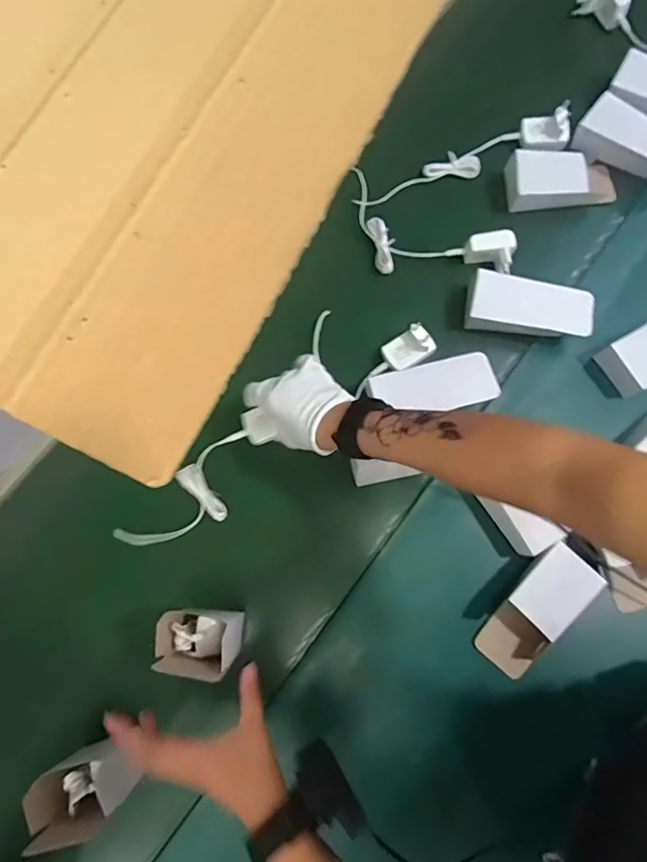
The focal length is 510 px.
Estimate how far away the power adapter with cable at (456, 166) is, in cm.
68.5
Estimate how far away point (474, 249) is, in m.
0.641
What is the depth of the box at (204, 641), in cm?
54.0
